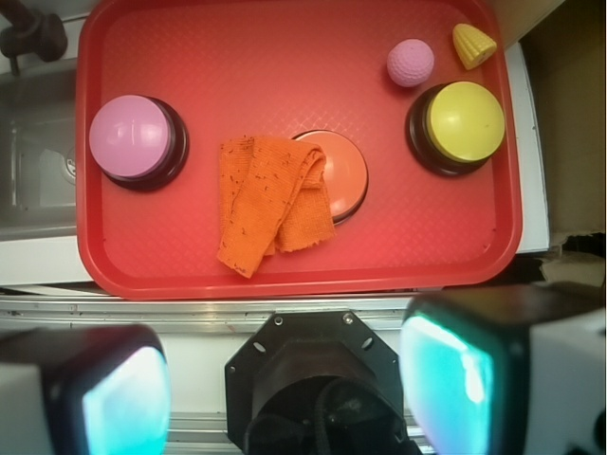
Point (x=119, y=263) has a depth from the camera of 319 mm.
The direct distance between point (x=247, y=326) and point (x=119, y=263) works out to 148 mm.
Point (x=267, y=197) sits 276 mm from the camera.
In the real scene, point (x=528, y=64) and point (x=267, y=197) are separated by 312 mm, point to point.
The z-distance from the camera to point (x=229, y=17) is 302 mm.
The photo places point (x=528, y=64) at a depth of 304 mm.
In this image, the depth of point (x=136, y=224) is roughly 316 mm.
